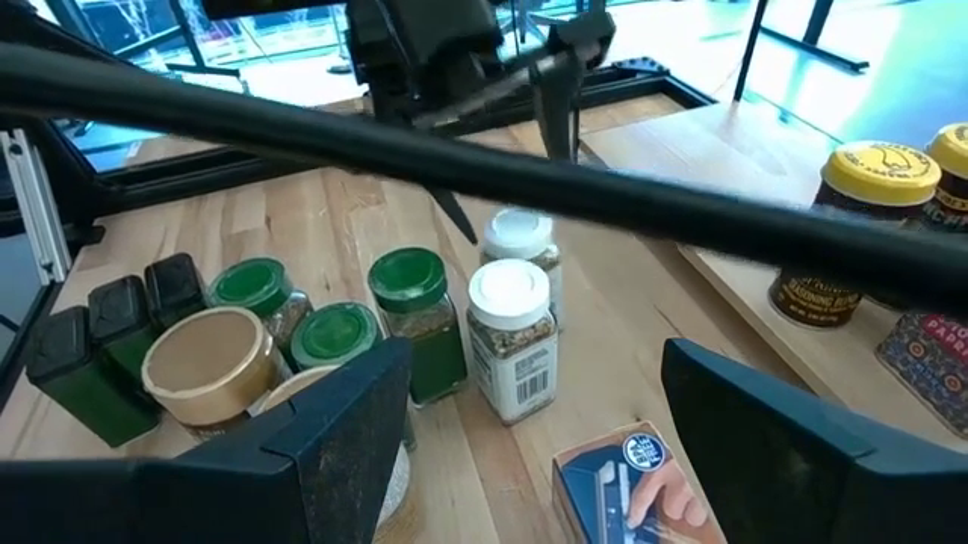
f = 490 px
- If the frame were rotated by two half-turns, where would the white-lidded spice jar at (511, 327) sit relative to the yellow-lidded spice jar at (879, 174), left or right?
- left
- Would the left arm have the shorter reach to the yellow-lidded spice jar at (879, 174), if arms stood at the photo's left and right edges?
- no
